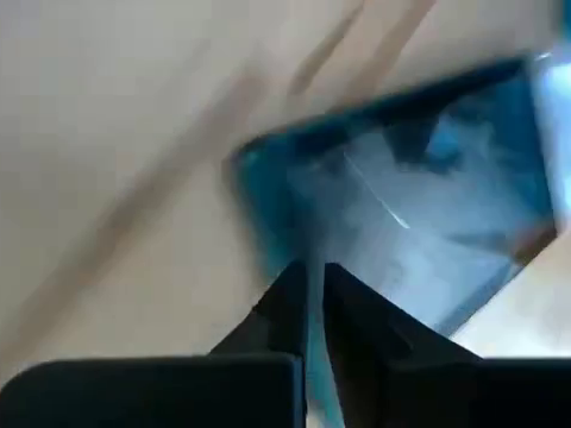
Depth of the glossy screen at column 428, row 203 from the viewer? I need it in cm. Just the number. 17.8
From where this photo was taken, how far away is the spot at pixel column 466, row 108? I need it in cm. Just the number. 19.6
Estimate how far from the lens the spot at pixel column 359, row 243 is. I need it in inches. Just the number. 6.1
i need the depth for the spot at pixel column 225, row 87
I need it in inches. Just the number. 5.0
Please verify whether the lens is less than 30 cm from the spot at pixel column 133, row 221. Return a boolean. true
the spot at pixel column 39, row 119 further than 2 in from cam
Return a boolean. true
